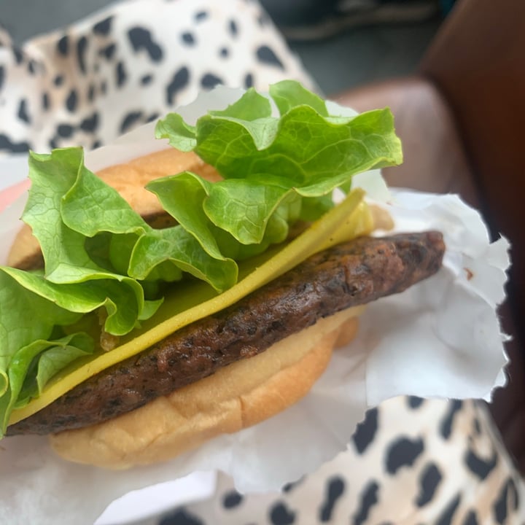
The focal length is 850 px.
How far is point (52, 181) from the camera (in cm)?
18.4
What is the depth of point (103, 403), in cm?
19.5
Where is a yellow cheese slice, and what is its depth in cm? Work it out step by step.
Location: (214, 302)
Edges: (9, 419), (368, 209)
Size in the image = √((368 - 9)² + (419 - 209)²) = 416 px
Physical size ≈ 9.7 cm
Distance = focal length × physical size / size in the image = 850 × 9.7 / 416 = 19.8 cm
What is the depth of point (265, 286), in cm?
20.2
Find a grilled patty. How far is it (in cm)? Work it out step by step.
Location: (248, 327)
Edges: (7, 432), (441, 235)
Size in the image = √((441 - 7)² + (432 - 235)²) = 477 px
Physical size ≈ 10.9 cm
Distance = focal length × physical size / size in the image = 850 × 10.9 / 477 = 19.4 cm
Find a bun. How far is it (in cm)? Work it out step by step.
Location: (203, 396)
Edges: (133, 160), (218, 434)
Size in the image = √((218 - 133)² + (434 - 160)²) = 287 px
Physical size ≈ 7.0 cm
Distance = focal length × physical size / size in the image = 850 × 7.0 / 287 = 20.7 cm
